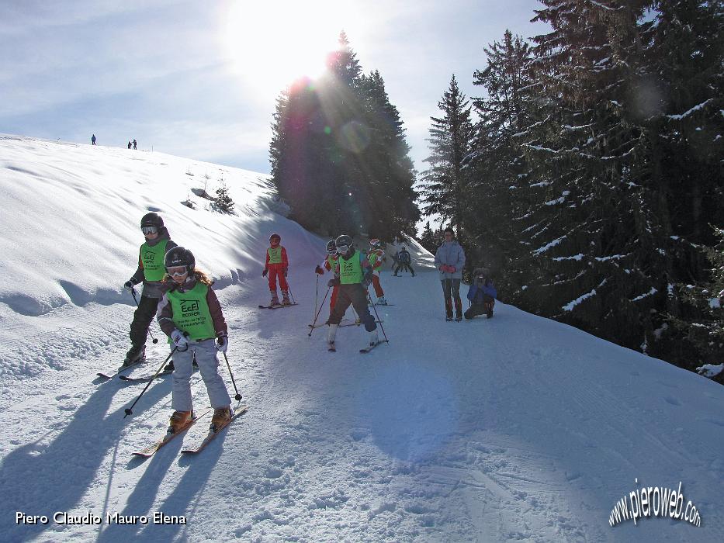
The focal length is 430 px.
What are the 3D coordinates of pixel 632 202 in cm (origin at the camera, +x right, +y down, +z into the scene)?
(700, -177, 1116)

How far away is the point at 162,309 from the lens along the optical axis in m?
4.59

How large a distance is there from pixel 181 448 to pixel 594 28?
612 inches

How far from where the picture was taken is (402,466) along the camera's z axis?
3.68 m

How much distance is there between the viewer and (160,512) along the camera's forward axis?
125 inches

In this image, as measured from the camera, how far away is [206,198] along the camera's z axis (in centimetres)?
2548

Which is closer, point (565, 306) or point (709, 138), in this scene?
point (709, 138)

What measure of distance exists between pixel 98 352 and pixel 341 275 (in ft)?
13.5

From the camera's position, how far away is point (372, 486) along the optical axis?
3404mm

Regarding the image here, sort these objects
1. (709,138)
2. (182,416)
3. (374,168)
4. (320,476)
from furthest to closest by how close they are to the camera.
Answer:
(374,168) → (709,138) → (182,416) → (320,476)

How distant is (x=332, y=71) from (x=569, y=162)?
22.1 m

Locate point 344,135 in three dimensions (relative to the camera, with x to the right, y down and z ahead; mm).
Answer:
(-1107, -8828, 28016)

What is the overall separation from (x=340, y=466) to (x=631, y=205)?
11.1 metres

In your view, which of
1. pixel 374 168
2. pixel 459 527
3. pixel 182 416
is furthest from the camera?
pixel 374 168

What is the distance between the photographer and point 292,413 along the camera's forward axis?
15.8ft

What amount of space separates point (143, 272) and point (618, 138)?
12.3m

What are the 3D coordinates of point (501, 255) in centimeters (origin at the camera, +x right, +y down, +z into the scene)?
(727, -83, 2248)

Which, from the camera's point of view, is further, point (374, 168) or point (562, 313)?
point (374, 168)

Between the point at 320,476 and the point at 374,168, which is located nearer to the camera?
the point at 320,476

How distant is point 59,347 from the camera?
6480 mm

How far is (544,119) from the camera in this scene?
46.1 ft

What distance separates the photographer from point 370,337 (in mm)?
7723

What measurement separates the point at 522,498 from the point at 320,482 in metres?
1.57
